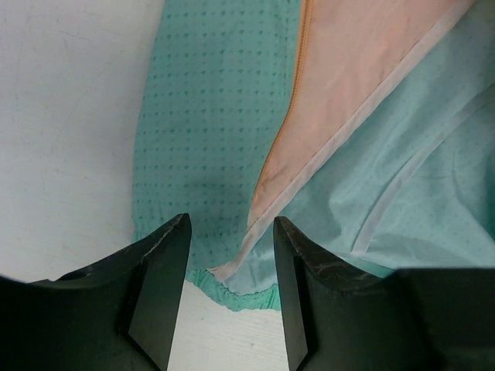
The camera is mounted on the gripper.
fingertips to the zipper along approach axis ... 8.9 centimetres
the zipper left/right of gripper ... right
